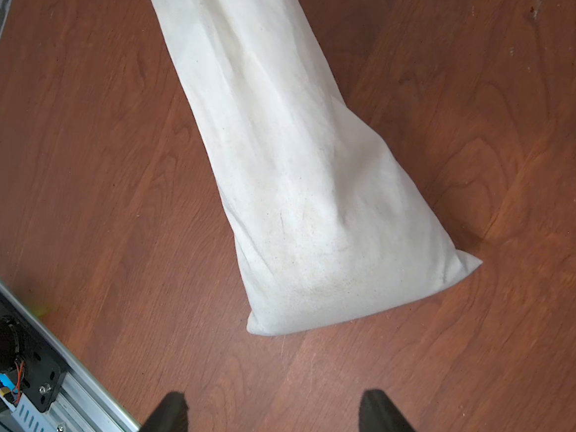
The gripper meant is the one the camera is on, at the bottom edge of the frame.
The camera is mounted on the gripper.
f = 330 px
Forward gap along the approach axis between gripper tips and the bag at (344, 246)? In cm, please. 10.4 cm
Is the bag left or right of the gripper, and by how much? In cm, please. 3.8 cm right
